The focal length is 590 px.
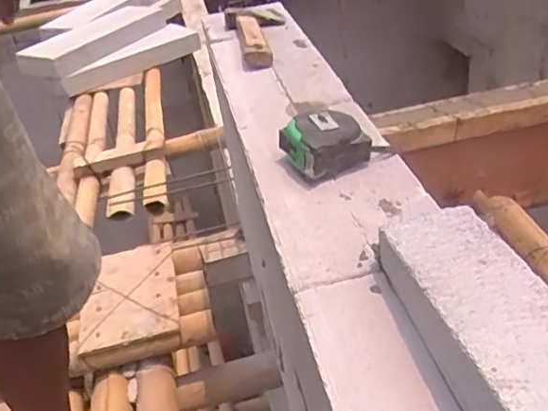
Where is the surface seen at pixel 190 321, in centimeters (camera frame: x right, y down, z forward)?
(-14.4, 20.1, 103.0)

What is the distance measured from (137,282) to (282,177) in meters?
0.621

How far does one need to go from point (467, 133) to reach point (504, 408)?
4.092 ft

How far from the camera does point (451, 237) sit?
1.372 ft

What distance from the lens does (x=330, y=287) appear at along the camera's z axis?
453 mm

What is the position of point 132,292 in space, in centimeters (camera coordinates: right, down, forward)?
(-26.2, 16.0, 110.2)

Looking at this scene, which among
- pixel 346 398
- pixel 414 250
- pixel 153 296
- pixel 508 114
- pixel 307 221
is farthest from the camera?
pixel 508 114

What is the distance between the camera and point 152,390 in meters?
1.019

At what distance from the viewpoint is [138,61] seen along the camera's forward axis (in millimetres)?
2340

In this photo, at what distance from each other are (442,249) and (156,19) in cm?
234.1

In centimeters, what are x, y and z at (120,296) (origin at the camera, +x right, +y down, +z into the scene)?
(-28.1, 16.8, 109.4)

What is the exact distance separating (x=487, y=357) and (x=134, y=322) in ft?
2.693

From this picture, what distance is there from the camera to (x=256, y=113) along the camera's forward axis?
731mm

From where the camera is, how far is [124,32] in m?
2.427

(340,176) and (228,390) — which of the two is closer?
(340,176)

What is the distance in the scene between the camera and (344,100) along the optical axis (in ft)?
2.393

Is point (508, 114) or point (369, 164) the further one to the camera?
point (508, 114)

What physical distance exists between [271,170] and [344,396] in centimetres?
28.5

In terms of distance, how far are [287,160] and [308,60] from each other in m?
0.295

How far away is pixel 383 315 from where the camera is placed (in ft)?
1.385

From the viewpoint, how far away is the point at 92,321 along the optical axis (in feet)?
3.427

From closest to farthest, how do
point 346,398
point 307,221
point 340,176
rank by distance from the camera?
point 346,398 → point 307,221 → point 340,176

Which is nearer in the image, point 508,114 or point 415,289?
point 415,289
